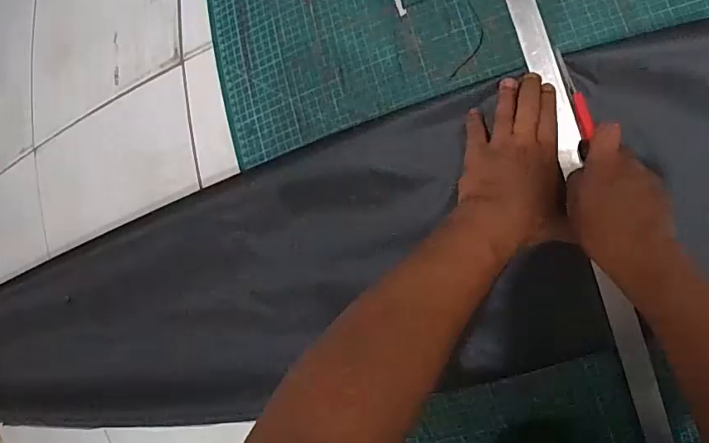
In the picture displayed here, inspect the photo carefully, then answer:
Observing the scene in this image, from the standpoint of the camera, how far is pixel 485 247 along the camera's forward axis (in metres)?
0.328

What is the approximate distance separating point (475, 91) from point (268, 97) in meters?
0.235

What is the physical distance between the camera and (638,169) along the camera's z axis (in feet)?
1.108

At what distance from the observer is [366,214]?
20.15 inches

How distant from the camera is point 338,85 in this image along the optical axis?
525mm

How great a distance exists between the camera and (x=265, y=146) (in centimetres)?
56.6

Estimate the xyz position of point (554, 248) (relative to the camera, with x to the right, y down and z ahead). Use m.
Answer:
(0.182, 0.027, 0.444)

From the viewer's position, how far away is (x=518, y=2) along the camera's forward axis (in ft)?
1.455

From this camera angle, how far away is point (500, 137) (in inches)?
16.24

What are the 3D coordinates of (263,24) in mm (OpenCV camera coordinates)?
(-117, -218, 558)

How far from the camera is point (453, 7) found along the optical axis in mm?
471

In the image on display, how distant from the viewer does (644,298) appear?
0.986ft

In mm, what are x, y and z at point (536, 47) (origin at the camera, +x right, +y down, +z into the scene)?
(167, -166, 440)
